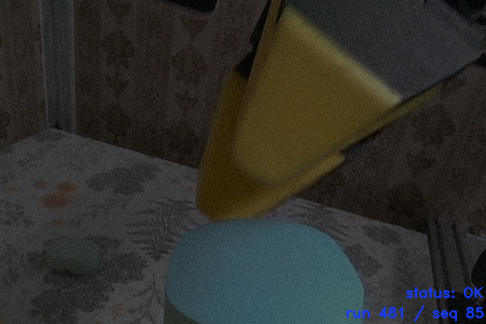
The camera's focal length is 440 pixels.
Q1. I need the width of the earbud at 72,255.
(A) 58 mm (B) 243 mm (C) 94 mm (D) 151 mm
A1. A

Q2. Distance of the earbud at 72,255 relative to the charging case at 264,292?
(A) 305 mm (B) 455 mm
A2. B

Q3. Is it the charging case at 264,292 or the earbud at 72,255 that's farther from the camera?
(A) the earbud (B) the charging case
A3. A

